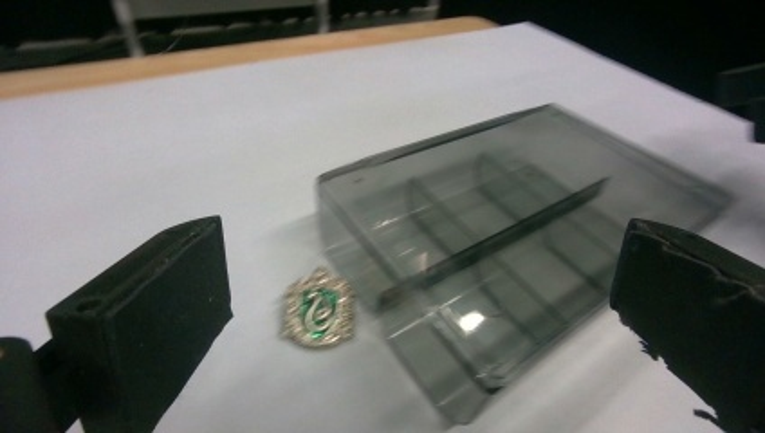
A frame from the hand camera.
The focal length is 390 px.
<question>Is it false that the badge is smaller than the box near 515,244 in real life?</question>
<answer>no</answer>
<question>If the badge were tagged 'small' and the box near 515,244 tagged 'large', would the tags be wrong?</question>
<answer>no</answer>
